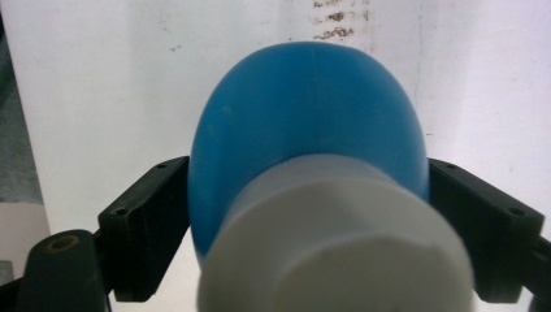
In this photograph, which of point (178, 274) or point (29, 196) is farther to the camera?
point (29, 196)

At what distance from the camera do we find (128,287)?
2.91 inches

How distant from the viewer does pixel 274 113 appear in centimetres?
8.1

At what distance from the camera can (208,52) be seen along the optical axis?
0.672 feet

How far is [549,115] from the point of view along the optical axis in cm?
21.3

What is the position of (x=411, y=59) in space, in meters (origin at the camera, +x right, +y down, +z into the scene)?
(0.099, -0.070, 0.205)

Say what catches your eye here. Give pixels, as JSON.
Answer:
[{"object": "white cap", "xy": [338, 246]}]

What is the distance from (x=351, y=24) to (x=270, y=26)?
57mm

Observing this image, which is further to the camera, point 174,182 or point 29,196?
point 29,196

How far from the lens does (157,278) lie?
0.080 meters

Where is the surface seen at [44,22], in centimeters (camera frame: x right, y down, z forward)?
(-16.4, -9.5, 20.1)

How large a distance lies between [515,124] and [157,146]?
27.6 centimetres

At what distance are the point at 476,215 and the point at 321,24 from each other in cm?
16.7

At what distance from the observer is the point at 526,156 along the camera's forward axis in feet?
0.722

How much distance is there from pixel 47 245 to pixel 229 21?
0.179m

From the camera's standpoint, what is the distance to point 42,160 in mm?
222

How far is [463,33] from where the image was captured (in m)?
0.201

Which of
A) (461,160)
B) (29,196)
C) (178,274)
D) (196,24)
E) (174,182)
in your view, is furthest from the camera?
(29,196)
